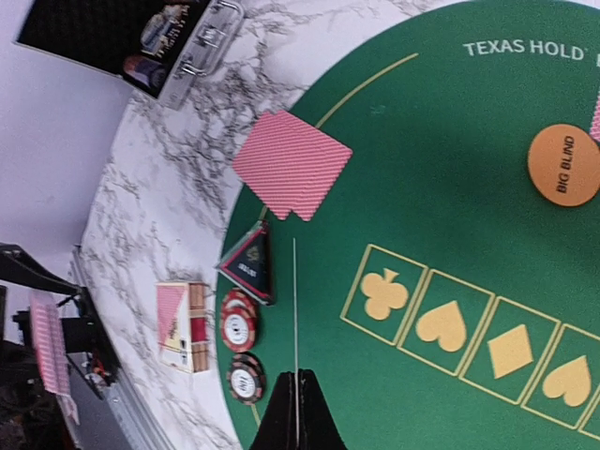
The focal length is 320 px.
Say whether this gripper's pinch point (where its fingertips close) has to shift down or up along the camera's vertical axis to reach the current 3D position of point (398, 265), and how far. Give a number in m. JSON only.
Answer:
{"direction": "up", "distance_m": 0.024}

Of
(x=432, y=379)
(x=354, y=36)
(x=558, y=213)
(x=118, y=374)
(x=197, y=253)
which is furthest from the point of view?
(x=118, y=374)

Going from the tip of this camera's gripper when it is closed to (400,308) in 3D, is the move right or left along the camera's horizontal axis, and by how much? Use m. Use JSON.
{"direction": "right", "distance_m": 0.068}

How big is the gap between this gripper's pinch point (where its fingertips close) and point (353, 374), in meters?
0.130

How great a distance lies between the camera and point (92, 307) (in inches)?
19.40

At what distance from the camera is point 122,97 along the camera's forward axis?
0.529 meters

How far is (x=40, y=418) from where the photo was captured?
197.1cm

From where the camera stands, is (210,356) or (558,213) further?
(210,356)

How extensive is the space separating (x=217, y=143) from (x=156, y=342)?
0.249 meters

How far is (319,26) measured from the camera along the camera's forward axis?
0.862ft

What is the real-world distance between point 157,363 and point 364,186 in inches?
12.75

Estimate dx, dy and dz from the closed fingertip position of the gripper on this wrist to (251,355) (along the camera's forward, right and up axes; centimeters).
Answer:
(16.6, -3.6, -6.2)

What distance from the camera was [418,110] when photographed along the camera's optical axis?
200mm

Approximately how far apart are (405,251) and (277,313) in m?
0.112

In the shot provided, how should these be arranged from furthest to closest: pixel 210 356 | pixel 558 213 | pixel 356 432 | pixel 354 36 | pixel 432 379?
pixel 210 356, pixel 354 36, pixel 356 432, pixel 432 379, pixel 558 213

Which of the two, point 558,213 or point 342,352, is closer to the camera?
point 558,213

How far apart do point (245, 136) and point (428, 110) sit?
0.173m

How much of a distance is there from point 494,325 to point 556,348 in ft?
0.139

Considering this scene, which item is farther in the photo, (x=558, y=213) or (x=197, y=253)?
(x=197, y=253)

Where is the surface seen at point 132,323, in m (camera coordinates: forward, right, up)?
(0.399, -0.223, -0.141)

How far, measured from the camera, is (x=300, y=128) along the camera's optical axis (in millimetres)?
258

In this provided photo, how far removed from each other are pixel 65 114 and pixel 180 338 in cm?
46.4

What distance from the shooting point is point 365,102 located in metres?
0.225

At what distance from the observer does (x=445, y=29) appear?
190 mm

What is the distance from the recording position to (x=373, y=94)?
0.222m

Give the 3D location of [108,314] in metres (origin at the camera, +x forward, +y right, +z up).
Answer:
(0.456, -0.301, -0.150)

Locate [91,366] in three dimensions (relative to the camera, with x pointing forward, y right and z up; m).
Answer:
(0.451, -0.351, -0.250)
